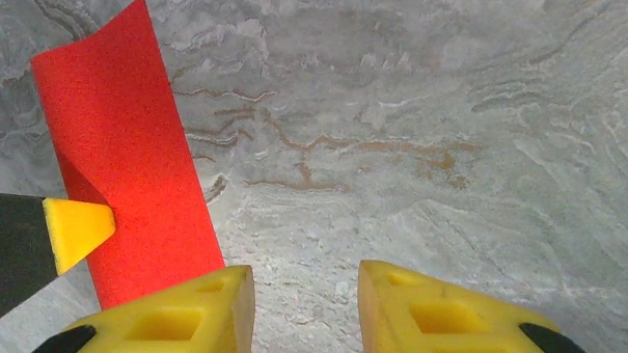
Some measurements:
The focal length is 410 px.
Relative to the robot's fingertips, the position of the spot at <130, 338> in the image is lower.
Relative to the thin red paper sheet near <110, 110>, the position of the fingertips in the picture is lower.
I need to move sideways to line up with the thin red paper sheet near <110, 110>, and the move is 10.2 centimetres to the left.
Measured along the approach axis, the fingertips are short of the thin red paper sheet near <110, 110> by 12.8 centimetres.
